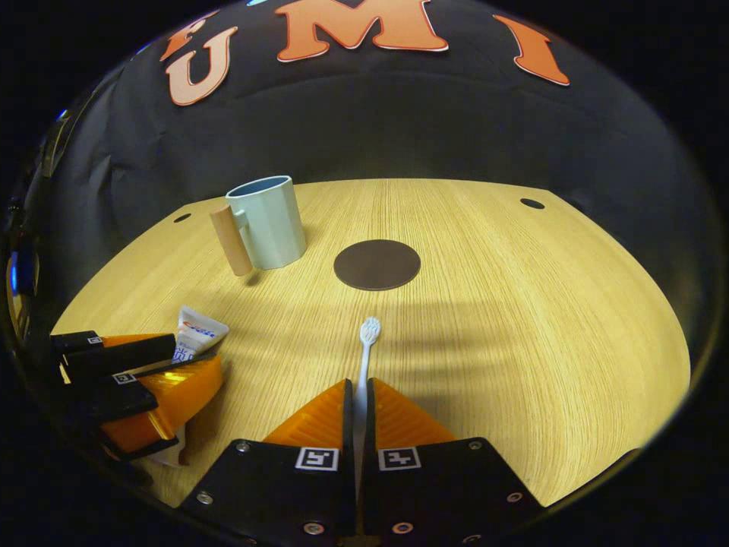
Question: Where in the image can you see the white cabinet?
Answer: Not found

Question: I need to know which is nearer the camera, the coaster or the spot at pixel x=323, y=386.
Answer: The spot at pixel x=323, y=386

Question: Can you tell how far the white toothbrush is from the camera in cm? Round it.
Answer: 18 centimeters

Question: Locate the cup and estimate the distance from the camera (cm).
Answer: x=271, y=223, 22 centimeters

